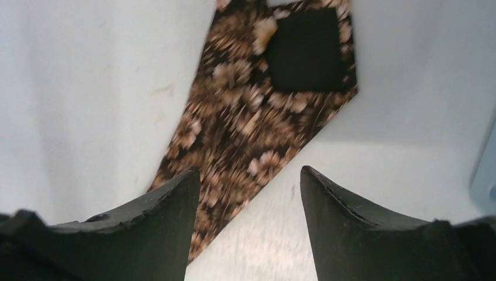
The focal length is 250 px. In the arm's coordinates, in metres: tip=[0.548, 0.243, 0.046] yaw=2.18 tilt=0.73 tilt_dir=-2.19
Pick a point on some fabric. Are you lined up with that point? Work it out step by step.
Fabric: at (248, 124)
Going straight down, the gripper lands at: (259, 160)
Gap right in the image ≈ -0.007 m
Gap up in the image ≈ 0.025 m
Image right, in the arm's axes = (cos(yaw), sin(yaw)) = (cos(2.18), sin(2.18)) = (-0.572, 0.820)
Image up, in the arm's axes = (-sin(yaw), cos(yaw)) = (-0.820, -0.572)
Move = gap right × image right + gap up × image up = -0.007 × (-0.572, 0.820) + 0.025 × (-0.820, -0.572) = (-0.016, -0.020) m
Target = tip + move = (0.548, 0.243) + (-0.016, -0.020) = (0.532, 0.223) m
Length of the move = √((-0.016)² + (-0.020)²) = 0.026 m
Lined up (within 0.02 m)? 0.026 ≥ 0.02, so no
